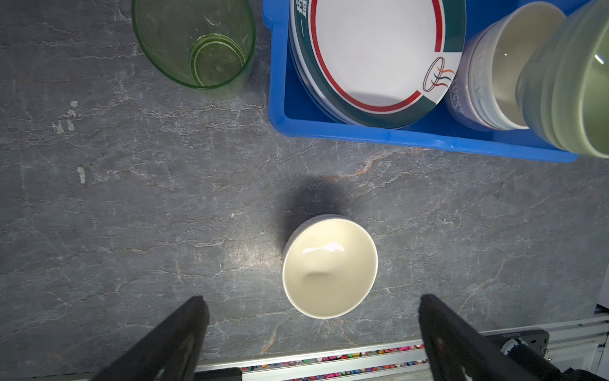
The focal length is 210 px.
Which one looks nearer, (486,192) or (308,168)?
(308,168)

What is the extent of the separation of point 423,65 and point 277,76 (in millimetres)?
189

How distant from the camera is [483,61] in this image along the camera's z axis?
0.219 metres

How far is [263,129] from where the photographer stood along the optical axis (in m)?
0.265

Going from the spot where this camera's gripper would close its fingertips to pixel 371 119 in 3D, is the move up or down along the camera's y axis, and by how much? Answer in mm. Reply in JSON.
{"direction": "up", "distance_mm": 121}

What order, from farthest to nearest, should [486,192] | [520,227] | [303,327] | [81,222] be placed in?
[520,227] → [486,192] → [303,327] → [81,222]

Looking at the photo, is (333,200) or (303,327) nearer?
(333,200)

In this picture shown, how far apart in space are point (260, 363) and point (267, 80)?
368 millimetres

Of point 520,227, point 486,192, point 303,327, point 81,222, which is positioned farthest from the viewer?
point 520,227

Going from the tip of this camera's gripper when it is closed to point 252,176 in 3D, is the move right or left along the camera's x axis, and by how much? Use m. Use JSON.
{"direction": "left", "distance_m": 0.070}

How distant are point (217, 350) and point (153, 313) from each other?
0.320ft

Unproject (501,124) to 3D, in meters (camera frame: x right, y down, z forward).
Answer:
(0.208, -0.063, 0.230)

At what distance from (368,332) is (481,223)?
0.255 m

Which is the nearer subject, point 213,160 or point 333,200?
point 213,160

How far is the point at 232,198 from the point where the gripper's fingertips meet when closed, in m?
0.203

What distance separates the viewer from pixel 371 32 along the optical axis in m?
0.235

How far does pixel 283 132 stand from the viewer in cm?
17.5

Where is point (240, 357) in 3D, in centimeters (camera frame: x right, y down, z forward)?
(-9.9, 23.1, 31.2)

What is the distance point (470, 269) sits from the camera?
375mm

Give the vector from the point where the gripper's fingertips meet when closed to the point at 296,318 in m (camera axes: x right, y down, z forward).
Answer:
(-0.016, 0.129, 0.222)

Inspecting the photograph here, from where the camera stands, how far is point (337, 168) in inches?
11.55

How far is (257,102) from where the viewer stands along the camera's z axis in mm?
259

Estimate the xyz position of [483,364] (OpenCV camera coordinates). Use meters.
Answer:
(0.050, 0.047, 0.061)

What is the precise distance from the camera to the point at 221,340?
296 mm

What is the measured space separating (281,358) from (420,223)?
0.286m

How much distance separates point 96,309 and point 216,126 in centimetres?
25.1

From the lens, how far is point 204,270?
0.905 ft
